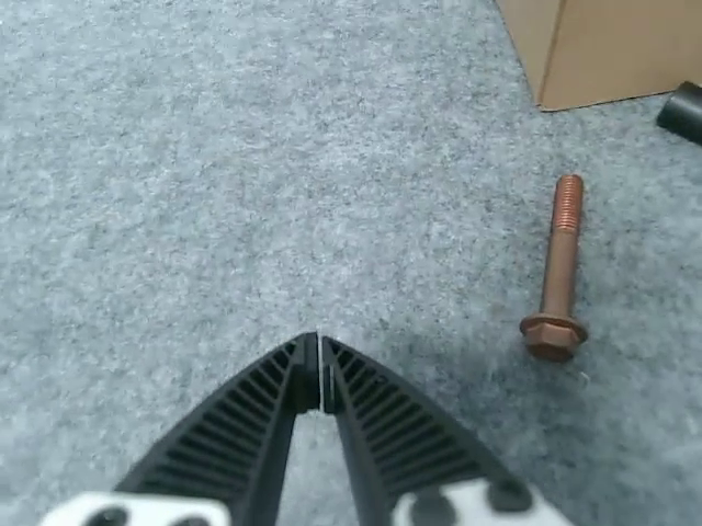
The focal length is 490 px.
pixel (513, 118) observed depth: 0.219 metres
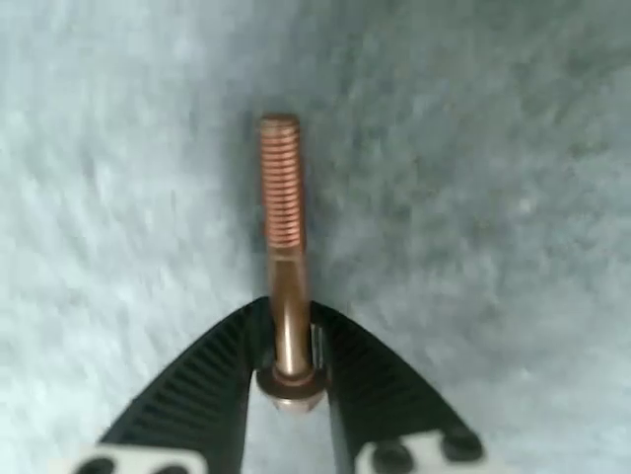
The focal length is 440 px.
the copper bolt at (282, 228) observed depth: 0.101 metres
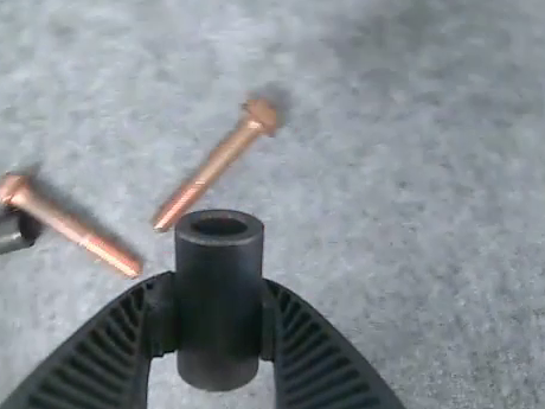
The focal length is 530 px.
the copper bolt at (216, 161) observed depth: 0.237 metres
